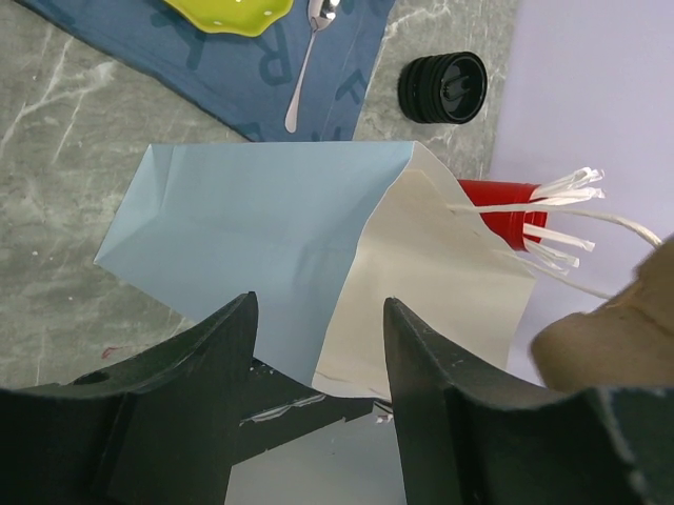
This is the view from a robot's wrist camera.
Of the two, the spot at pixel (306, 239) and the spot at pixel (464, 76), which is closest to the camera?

the spot at pixel (306, 239)

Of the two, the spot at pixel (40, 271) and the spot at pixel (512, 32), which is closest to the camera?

the spot at pixel (40, 271)

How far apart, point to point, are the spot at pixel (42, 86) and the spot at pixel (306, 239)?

25.0 centimeters

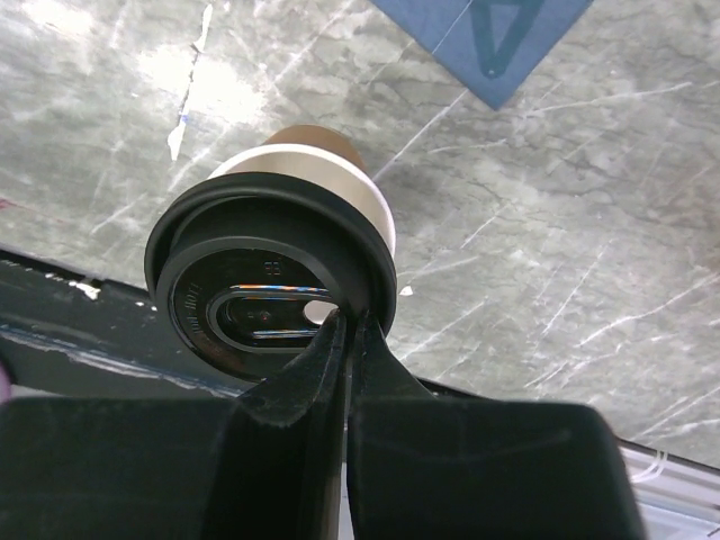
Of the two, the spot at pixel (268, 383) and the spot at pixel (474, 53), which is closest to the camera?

the spot at pixel (268, 383)

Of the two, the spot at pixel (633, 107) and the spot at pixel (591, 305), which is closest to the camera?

the spot at pixel (633, 107)

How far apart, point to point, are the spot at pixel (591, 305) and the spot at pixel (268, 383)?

30.8 centimeters

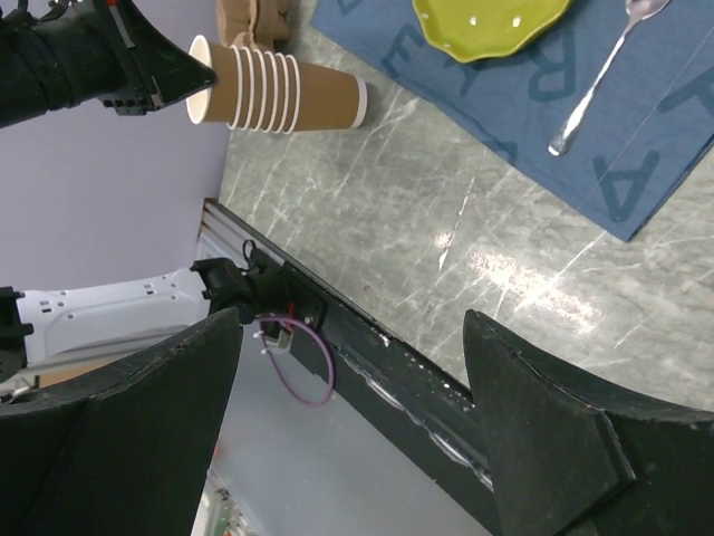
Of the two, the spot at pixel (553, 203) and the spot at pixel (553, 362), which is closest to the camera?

the spot at pixel (553, 362)

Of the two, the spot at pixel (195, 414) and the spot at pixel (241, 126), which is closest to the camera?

the spot at pixel (195, 414)

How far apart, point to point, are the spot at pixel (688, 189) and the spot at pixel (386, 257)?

31.5 centimeters

